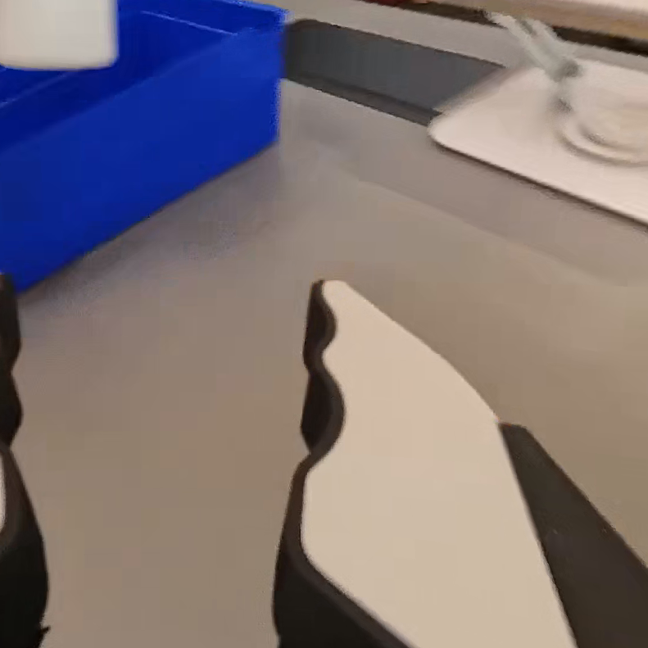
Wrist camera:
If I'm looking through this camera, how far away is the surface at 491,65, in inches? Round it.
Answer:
about 25 inches
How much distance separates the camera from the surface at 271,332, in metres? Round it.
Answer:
about 0.40 metres
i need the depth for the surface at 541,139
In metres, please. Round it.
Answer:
about 0.53 metres
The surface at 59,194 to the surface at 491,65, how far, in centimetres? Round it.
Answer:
about 41 centimetres
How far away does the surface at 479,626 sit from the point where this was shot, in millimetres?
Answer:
about 70 millimetres
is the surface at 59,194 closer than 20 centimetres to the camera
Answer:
nope
